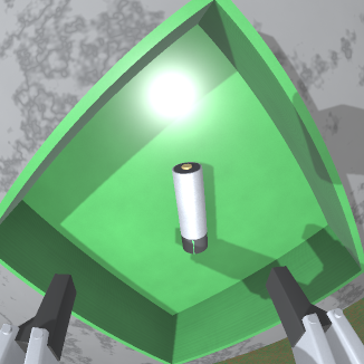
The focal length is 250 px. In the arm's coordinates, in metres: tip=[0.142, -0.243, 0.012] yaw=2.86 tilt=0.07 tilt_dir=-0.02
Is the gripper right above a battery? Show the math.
Battery: pixel (191, 206)
Going straight down, the gripper lands at: (173, 197)
Offset right in the picture ~ 0.013 m
Offset up in the picture ~ 0.006 m (measured parallel to the ground, though from here the point appears below the landing spot)
Picture right, in the arm's axes = (cos(yaw), sin(yaw)) = (cos(2.86), sin(2.86)) = (-0.961, 0.278)
Picture up, in the arm's axes = (-sin(yaw), cos(yaw)) = (-0.278, -0.961)
Move = offset right * picture right + offset up * picture up = 0.013 * (-0.961, 0.278) + 0.006 * (-0.278, -0.961) = (-0.014, -0.002) m
Goal = tip + move = (0.142, -0.243) + (-0.014, -0.002) = (0.128, -0.245) m
Length of the move = sqrt((-0.014)**2 + (-0.002)**2) = 0.014 m
Lined up (within 0.02 m)? 0.014 < 0.02, so yes
